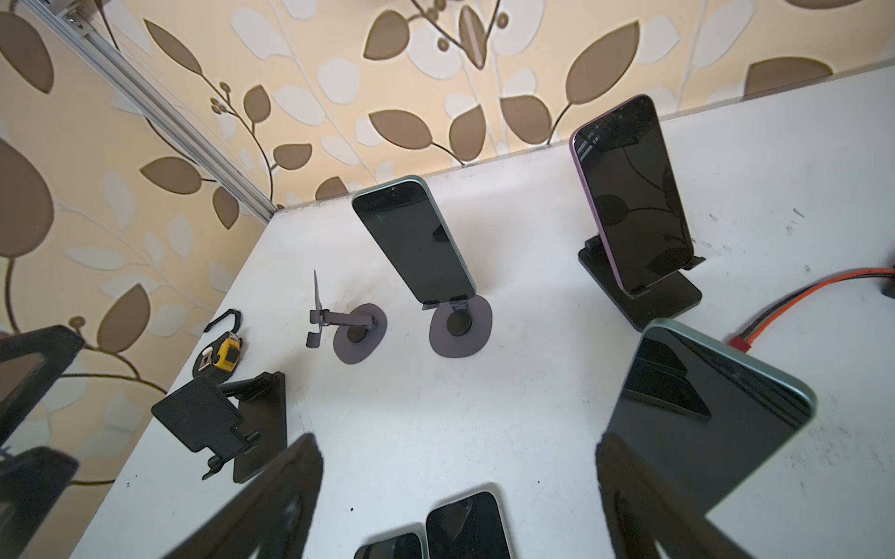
Which half of the picture would contain the black stand at (197, 412), right or left, after a flip that keeps the left and right edges where they are? Answer: left
Relative to the purple phone, does the gripper go away from or toward it when sliding slightly left in the camera's view? Answer: away from
To keep the purple phone in the shot while discarding one half, right or left, which half goes? Answer: left
